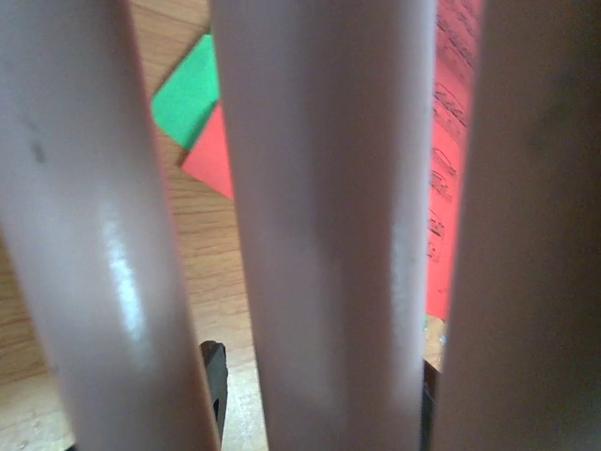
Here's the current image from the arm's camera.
Does the surface at (183, 221) lie beyond 10 inches of the camera? Yes or no? no
depth check: the surface at (209, 334) vs the surface at (443, 101), which is farther the surface at (443, 101)
closer one? the surface at (248, 331) / the surface at (49, 404) the surface at (49, 404)
I want to know how far the surface at (200, 267) is from the camera. 6 inches
Please report the distance between the lens and the surface at (240, 385). 6 inches
